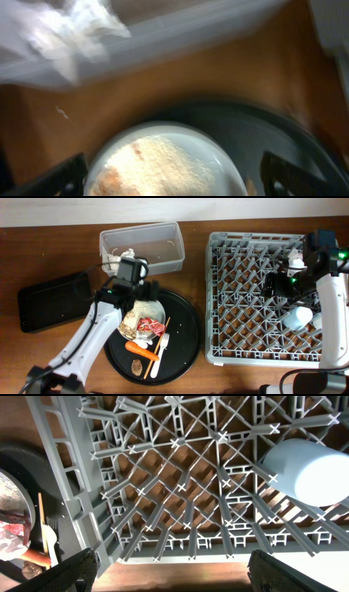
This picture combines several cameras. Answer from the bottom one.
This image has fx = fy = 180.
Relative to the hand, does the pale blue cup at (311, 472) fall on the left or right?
right
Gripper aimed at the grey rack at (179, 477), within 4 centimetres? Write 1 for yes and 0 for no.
1
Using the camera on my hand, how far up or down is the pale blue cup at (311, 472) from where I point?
1.7 centimetres up
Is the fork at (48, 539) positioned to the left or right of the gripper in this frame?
left
